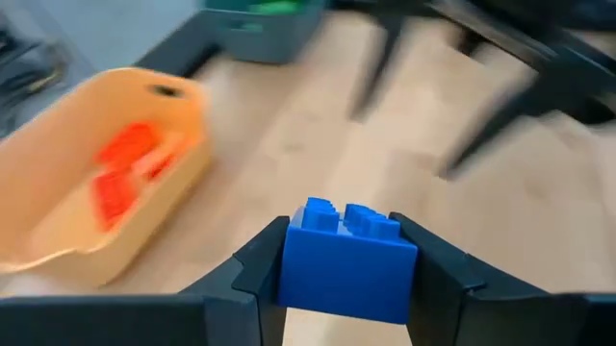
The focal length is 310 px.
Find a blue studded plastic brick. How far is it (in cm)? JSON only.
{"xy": [349, 259], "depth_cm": 7.7}
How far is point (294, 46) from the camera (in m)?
0.429
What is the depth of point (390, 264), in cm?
7.7
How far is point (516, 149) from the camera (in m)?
0.308
